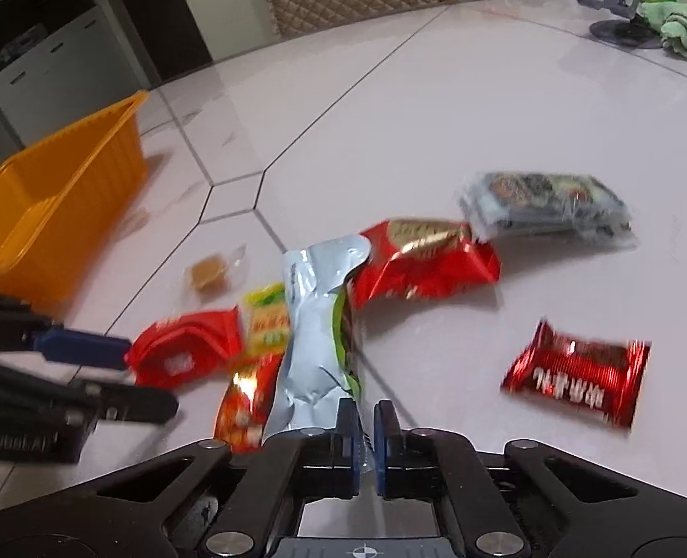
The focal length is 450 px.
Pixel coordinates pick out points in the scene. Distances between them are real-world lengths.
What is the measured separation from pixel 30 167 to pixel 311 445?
538 mm

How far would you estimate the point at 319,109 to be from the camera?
38.6cm

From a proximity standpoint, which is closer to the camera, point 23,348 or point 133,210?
point 23,348

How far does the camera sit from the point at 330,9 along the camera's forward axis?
3.407 ft

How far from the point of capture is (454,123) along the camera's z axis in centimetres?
31.5

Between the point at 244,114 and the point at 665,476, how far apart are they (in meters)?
0.438

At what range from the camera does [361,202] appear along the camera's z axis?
0.280 meters

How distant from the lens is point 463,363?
0.619 ft

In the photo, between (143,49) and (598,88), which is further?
(143,49)

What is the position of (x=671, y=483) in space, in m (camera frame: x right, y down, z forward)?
(0.121, 0.075, 0.126)

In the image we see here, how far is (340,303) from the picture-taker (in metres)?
0.179

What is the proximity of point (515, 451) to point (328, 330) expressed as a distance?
0.097 metres

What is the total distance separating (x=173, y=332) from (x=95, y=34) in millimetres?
3127

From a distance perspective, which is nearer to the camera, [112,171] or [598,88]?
[598,88]

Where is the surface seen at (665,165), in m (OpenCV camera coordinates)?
(0.199, -0.074, 0.231)

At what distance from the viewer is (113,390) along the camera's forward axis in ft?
0.576

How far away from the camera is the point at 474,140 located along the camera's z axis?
0.963 feet
